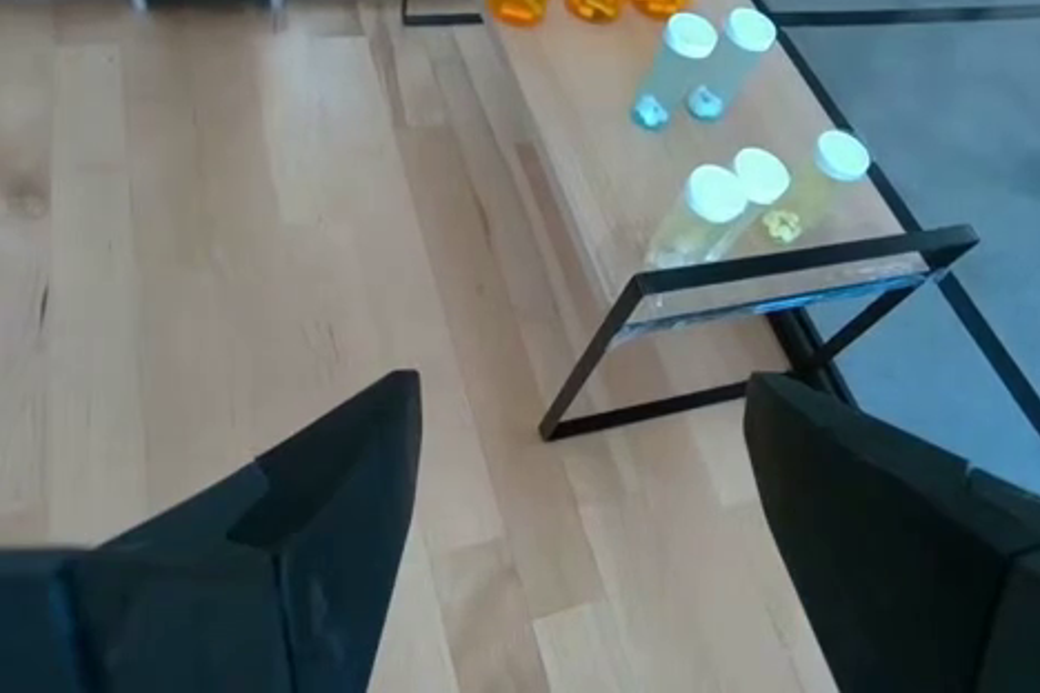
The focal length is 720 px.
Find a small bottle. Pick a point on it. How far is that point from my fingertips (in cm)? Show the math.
Where the fingertips would meet: at (579, 413), depth ~ 10.9 cm
Small bottle: at (692, 36), depth ~ 36.9 cm
Ahead = object depth - fingertip depth = 36.9 - 10.9 = 26.0 cm
Right of the fingertips ~ 8.3 cm
Down from the fingertips ~ -15.0 cm
Total distance = sqrt(ahead**2 + right**2 + down**2) = sqrt(26.0**2 + 8.3**2 + (-15.0)**2) = 31.1 cm
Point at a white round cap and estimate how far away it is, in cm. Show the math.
Location: (716, 194)
Edge pixels: (688, 180), (743, 207)
Apparent size = sqrt((743 - 688)**2 + (207 - 180)**2) = 61 px
Actual size ~ 2.7 cm
Distance from the camera = focal length * actual size / apparent size = 720 * 2.7 / 61 = 31.9 cm
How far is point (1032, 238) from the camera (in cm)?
201.4
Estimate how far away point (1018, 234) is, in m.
2.014
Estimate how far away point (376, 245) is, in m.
0.508
